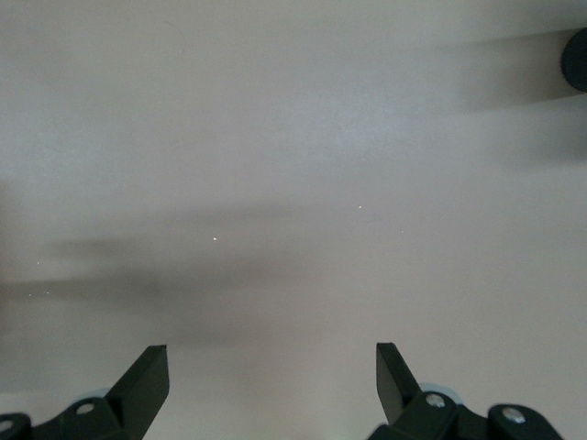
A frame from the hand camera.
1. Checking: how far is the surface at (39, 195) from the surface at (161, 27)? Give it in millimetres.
Just about 342 mm.
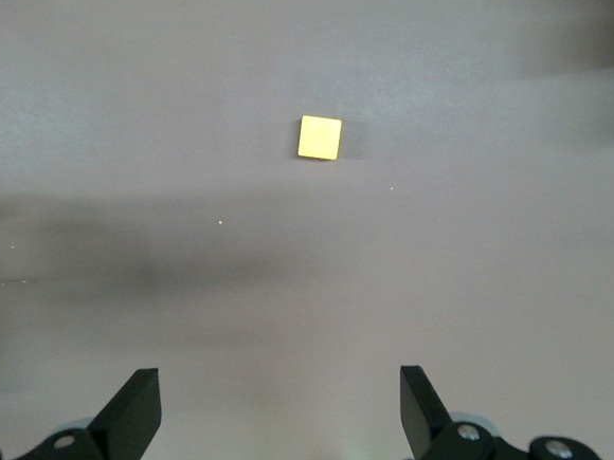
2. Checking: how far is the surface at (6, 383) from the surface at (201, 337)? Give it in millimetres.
Just about 331 mm.
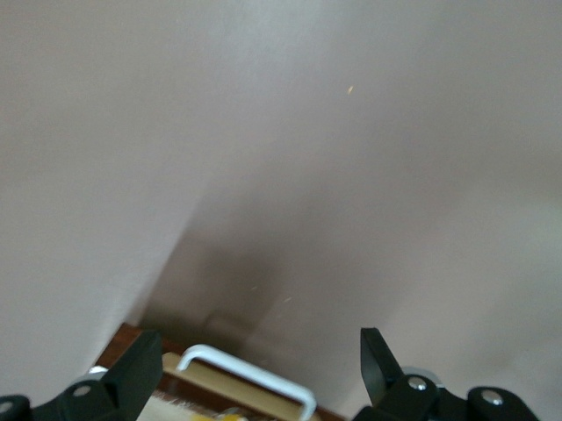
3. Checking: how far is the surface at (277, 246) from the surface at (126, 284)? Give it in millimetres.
Just about 229 mm.
